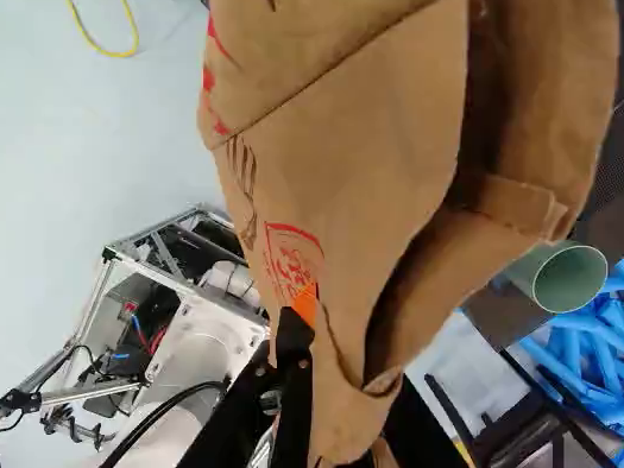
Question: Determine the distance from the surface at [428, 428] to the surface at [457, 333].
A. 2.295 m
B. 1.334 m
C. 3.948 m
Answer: B

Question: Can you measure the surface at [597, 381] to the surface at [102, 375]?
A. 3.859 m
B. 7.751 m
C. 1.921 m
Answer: C

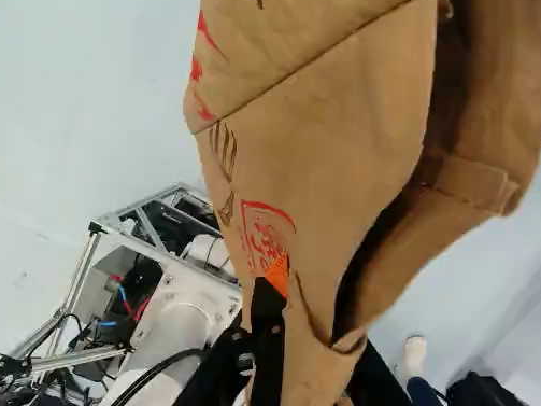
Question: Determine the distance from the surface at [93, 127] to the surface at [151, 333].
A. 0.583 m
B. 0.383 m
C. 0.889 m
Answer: C

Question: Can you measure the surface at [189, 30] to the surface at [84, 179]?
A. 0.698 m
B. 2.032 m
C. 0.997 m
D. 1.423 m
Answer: A

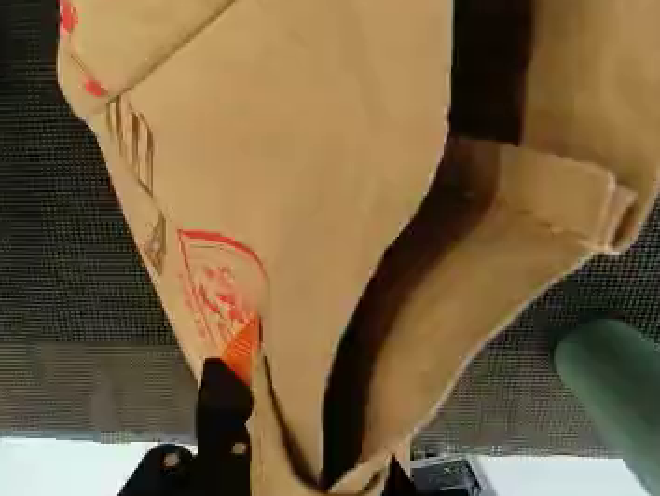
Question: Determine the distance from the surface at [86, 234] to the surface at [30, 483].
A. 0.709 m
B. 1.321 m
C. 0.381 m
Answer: B

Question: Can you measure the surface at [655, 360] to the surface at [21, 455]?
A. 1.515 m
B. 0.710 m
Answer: A

